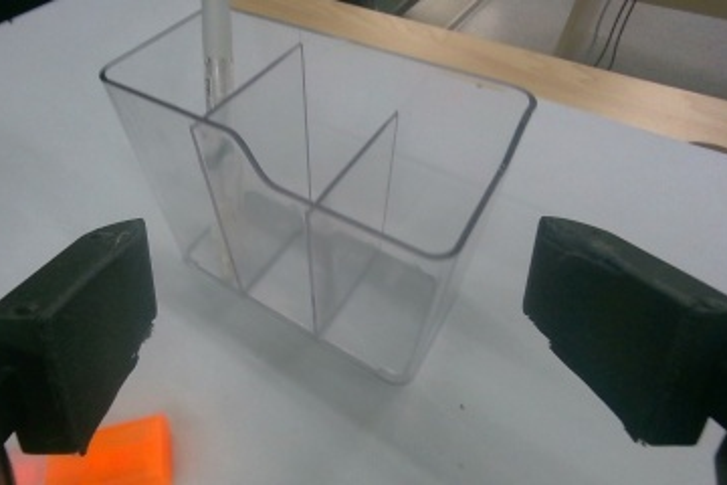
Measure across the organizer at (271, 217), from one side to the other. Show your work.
True span ≈ 11.3 cm
Edge pixels: (234, 289), (338, 41)
Apparent span = √((338 − 234)² + (289 − 41)²) = 269 px
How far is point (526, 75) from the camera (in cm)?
35.1
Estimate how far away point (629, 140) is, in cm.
26.7
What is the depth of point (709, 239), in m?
0.218
